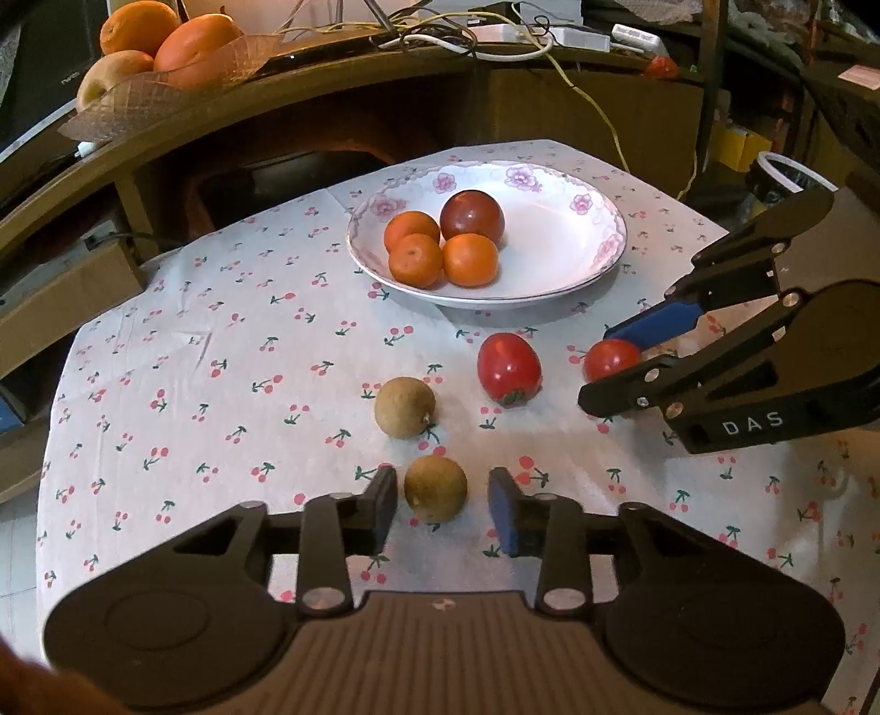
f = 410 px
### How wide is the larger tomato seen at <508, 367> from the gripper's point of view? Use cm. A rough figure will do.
3 centimetres

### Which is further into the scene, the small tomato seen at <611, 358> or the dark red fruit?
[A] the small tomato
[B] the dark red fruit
B

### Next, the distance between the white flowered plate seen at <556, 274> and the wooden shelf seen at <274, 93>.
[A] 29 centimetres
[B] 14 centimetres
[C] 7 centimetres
A

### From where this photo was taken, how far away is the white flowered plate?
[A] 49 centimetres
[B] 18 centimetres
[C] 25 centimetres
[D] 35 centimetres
C

